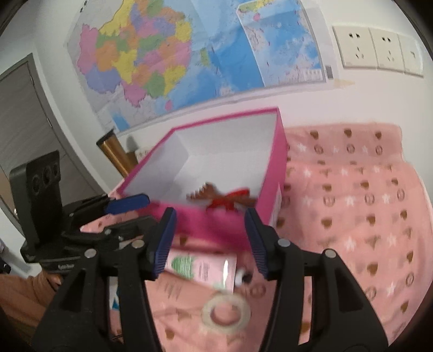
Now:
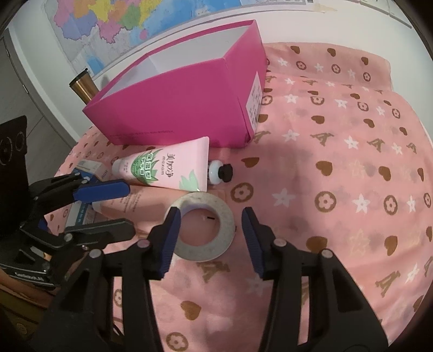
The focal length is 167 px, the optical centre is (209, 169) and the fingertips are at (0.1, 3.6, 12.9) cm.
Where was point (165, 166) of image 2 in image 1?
[202, 271]
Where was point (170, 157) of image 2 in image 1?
[206, 265]
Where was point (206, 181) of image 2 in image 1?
[233, 285]
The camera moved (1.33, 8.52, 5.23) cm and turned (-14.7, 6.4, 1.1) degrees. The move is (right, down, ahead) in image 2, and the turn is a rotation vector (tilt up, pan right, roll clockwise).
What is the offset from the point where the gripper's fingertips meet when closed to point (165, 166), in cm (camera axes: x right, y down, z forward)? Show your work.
Match in image 1: (202, 271)
Lens distortion: too large to triangulate
Estimated depth ≈ 16.1 cm
Right of the camera ≈ -4.4 cm
Down from the camera ≈ -0.3 cm
Offset = (right, down, depth) - fingertips = (-4.4, -0.3, 16.1) - (0.1, 3.6, 12.9) = (-4.5, -3.9, 3.2) cm
Between the fingers? no
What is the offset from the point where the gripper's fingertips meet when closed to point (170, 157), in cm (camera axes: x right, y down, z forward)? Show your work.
Match in image 1: (206, 265)
Lens distortion: too large to triangulate
Estimated depth ≈ 16.1 cm
Right of the camera = (x - centre x) * depth / focal length = (170 - 209) * 16.1 / 167 = -3.8 cm
Down from the camera = (y - centre y) * depth / focal length = (157 - 169) * 16.1 / 167 = -1.2 cm
Offset = (right, down, depth) - fingertips = (-3.8, -1.2, 16.1) - (0.1, 3.6, 12.9) = (-3.9, -4.8, 3.2) cm
Between the fingers? no
